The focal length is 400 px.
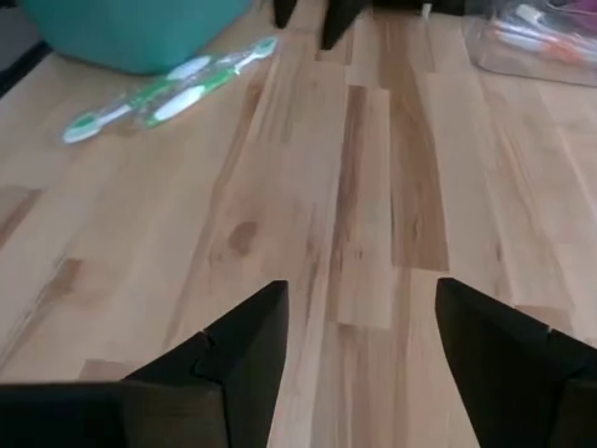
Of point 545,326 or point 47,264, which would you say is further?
point 47,264

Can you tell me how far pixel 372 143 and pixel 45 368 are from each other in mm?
296

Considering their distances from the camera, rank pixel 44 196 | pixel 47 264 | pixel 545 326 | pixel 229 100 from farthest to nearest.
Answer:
pixel 229 100
pixel 44 196
pixel 47 264
pixel 545 326

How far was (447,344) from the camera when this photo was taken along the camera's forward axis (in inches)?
3.75

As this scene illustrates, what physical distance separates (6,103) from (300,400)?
37.1 centimetres

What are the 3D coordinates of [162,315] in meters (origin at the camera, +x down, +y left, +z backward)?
(0.057, 0.084, -0.259)

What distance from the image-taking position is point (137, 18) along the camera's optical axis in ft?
1.203

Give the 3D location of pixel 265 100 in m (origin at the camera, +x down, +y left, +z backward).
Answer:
(-0.125, 0.032, -0.409)

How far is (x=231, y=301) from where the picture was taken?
267 mm

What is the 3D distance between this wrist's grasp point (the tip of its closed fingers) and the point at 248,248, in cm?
19.4

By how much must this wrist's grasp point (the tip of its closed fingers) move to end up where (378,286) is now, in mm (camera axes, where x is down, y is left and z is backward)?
(25, -37, -169)

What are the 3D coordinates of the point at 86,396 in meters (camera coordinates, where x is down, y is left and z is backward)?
(0.015, 0.018, -0.036)

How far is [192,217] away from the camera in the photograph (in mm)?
310

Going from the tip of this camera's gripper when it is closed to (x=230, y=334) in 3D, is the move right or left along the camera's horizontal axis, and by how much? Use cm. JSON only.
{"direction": "left", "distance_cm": 3.2}

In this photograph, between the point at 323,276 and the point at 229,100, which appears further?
the point at 229,100

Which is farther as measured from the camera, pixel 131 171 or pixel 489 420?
pixel 131 171

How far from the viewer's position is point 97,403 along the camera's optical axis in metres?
0.036

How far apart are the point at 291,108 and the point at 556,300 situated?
0.286 metres

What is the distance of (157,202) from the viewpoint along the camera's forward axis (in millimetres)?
318

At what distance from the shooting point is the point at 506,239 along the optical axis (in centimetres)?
30.8

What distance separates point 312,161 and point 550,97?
30.4 centimetres

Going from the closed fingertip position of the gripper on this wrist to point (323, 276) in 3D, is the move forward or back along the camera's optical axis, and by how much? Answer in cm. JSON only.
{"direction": "forward", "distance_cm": 17.3}

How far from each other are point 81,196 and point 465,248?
29.6 cm

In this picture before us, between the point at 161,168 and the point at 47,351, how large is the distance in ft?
0.517

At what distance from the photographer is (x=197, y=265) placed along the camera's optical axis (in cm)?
28.3

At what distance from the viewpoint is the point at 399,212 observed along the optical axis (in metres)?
0.322

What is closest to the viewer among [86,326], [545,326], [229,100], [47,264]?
[545,326]
